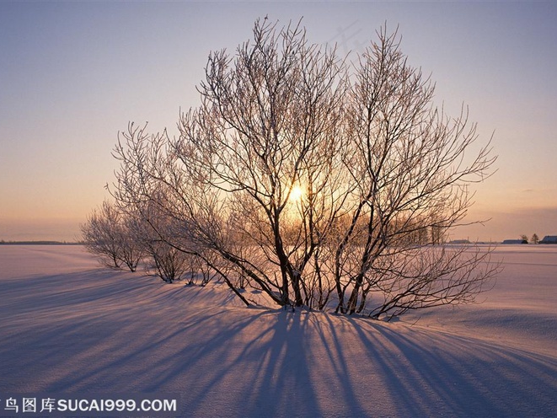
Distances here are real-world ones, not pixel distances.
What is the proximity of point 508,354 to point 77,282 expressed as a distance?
1468 cm

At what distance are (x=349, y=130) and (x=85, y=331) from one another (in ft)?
16.9

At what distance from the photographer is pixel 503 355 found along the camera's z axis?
14.1 ft

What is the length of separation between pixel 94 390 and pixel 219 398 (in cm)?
101

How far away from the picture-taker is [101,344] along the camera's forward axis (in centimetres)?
438

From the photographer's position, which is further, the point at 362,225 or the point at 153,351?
the point at 362,225

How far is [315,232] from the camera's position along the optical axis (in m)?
7.55

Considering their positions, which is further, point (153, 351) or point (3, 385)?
point (153, 351)

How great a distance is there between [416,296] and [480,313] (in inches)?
121

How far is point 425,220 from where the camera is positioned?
23.0 ft

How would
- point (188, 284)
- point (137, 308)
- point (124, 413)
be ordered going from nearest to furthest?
point (124, 413) → point (137, 308) → point (188, 284)

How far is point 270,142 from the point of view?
661 cm

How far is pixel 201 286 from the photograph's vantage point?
39.4 ft

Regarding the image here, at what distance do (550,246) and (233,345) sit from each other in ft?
225

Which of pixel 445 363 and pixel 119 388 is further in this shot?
pixel 445 363

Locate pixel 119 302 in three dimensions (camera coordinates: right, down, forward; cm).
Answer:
(-328, 193, 847)

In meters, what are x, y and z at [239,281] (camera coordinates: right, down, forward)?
(-1.20, 2.26, 12.77)

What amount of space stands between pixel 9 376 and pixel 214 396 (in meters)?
1.86

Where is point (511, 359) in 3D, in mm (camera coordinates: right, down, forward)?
(2324, 1503, 4138)

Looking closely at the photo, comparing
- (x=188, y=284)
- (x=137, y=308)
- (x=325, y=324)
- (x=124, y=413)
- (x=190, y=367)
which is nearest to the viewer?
(x=124, y=413)

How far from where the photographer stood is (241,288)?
12.0 meters

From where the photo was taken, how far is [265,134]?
257 inches

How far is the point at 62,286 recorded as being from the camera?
13683 mm
